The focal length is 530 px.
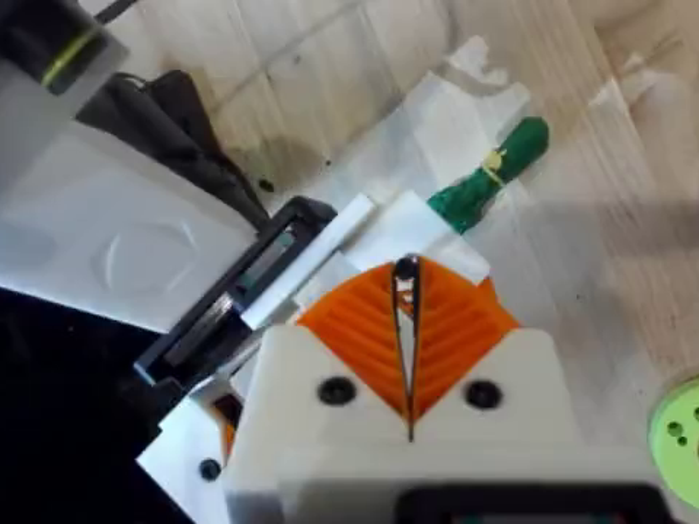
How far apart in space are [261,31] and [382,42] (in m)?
0.097

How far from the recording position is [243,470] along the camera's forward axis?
11.9 centimetres

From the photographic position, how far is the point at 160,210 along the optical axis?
184 mm

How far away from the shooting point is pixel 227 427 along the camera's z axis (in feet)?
0.807

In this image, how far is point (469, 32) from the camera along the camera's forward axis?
0.366 m

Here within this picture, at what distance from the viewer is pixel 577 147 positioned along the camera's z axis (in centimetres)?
35.0

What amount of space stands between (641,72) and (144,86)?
0.372 metres

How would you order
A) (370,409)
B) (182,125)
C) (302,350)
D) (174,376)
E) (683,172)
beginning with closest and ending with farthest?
(370,409)
(302,350)
(174,376)
(683,172)
(182,125)

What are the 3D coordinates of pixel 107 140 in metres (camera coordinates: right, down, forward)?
(-0.074, -0.037, 0.169)

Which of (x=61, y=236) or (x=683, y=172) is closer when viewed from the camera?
(x=61, y=236)

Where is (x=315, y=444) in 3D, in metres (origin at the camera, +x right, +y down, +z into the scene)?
(-0.008, 0.043, 0.127)

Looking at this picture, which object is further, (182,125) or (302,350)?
(182,125)

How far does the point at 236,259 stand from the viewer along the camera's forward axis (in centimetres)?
21.6

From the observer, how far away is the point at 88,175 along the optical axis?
0.536 feet

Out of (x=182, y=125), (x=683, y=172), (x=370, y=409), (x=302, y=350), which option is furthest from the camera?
(x=182, y=125)

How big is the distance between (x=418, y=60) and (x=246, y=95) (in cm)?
13.8

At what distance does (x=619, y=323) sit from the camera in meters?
0.352

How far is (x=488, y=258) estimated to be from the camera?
1.233 feet

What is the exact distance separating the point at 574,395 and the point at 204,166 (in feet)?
0.948

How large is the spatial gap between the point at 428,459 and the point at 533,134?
0.276m

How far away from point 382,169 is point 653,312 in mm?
214

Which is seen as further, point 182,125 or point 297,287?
point 182,125

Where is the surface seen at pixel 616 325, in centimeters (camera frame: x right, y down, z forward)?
(18.4, 4.4, 35.3)
